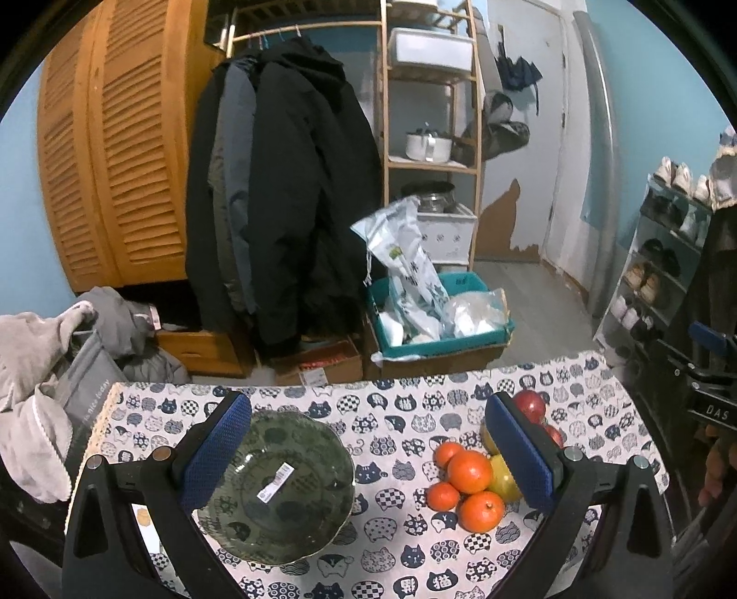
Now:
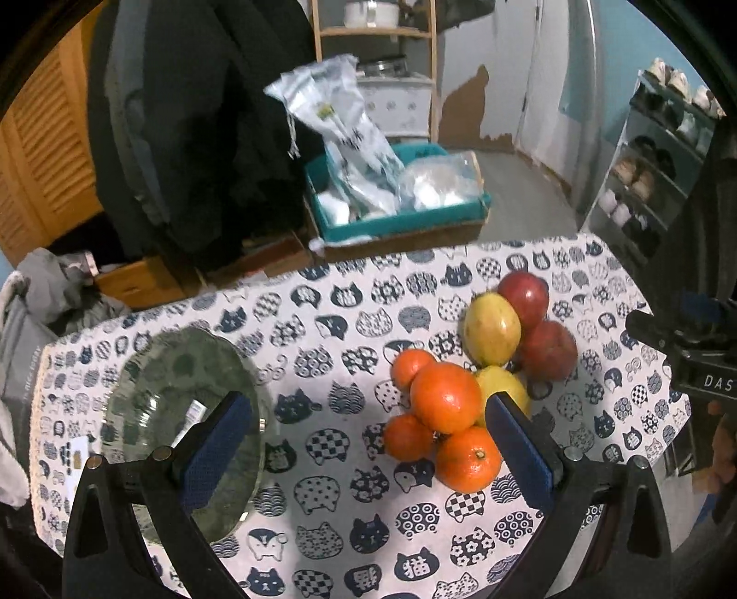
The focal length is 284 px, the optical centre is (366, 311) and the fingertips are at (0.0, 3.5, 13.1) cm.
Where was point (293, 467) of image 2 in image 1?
[364, 512]
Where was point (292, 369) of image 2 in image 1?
[368, 449]
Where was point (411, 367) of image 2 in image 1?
[447, 453]
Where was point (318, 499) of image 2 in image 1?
[381, 532]
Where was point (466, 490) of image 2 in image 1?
[479, 531]
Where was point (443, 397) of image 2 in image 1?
[468, 469]
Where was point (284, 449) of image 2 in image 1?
[359, 500]
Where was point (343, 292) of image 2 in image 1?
[403, 400]
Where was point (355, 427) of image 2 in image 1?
[409, 489]
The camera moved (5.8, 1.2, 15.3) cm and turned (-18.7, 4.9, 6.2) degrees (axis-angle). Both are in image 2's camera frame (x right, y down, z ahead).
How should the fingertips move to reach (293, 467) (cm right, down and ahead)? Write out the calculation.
Match in image 1: (364, 512)
Lens distortion: too large to triangulate
Estimated depth ≈ 22.4 cm
Right of the camera ≈ -6.7 cm
Down from the camera ≈ 14.3 cm
Offset = (right, down, depth) − fingertips = (-6.7, 14.3, 22.4) − (0.0, 3.5, 13.1) = (-6.7, 10.8, 9.3) cm
Would closing now pinch that exact spot? no
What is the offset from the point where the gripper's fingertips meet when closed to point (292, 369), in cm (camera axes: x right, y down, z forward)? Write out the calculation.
Match in image 1: (368, 449)
Lens distortion: too large to triangulate
Estimated depth ≈ 27.9 cm
Right of the camera ≈ -7.5 cm
Down from the camera ≈ 6.0 cm
Offset = (right, down, depth) − fingertips = (-7.5, 6.0, 27.9) − (0.0, 3.5, 13.1) = (-7.5, 2.5, 14.8) cm
Would closing now pinch that exact spot? no
